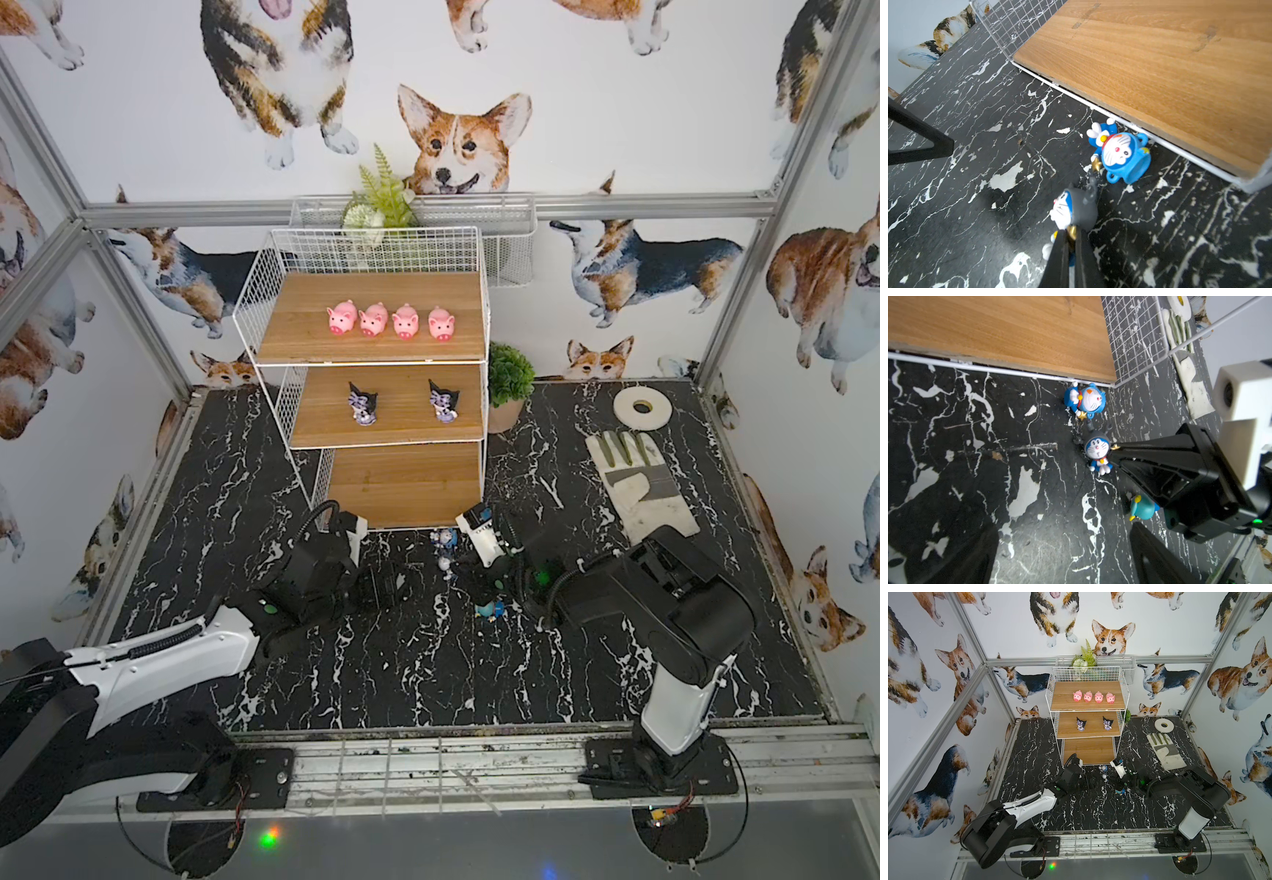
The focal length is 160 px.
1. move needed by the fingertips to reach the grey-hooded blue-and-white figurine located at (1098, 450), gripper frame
Head 3.3cm to the right, 0.4cm up and 7.9cm forward.
